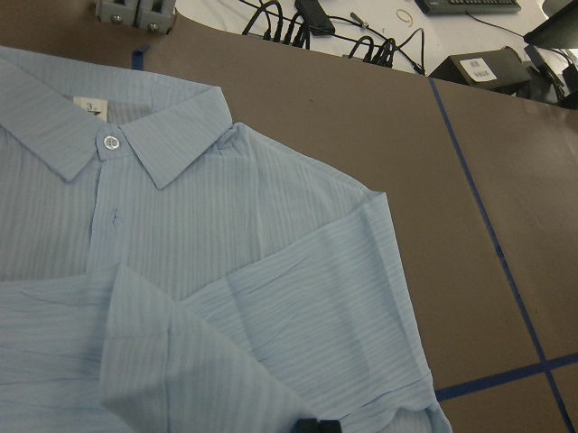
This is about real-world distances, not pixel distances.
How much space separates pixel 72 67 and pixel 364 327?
0.33 meters

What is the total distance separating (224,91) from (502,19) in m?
0.97

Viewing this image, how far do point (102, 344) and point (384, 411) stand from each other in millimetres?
218

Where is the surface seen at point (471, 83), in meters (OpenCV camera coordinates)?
(0.315, -0.234, 0.724)

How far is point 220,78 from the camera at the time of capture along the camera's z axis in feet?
1.38

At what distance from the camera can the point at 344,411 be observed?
324 mm

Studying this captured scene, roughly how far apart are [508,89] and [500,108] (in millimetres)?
187

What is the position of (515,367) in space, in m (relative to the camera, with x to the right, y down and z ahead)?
(0.229, 0.151, 0.425)

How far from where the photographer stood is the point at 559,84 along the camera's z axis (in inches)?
35.56

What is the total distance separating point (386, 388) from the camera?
346mm

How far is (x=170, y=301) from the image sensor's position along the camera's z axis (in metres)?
0.27

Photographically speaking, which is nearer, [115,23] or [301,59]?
[115,23]

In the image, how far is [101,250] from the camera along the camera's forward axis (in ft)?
0.98

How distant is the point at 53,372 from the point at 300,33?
0.50 meters

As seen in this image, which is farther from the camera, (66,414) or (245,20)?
(245,20)

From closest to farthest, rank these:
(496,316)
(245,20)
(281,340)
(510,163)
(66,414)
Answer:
(66,414), (281,340), (496,316), (510,163), (245,20)

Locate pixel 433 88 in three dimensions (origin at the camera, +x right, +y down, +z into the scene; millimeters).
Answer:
(200, -182, 587)

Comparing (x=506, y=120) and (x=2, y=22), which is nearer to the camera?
(x=2, y=22)

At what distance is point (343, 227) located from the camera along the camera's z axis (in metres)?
0.41

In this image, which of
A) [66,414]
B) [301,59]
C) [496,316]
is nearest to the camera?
[66,414]

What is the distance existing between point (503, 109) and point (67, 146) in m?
0.61

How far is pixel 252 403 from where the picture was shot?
0.21 meters

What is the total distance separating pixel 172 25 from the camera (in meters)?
0.41
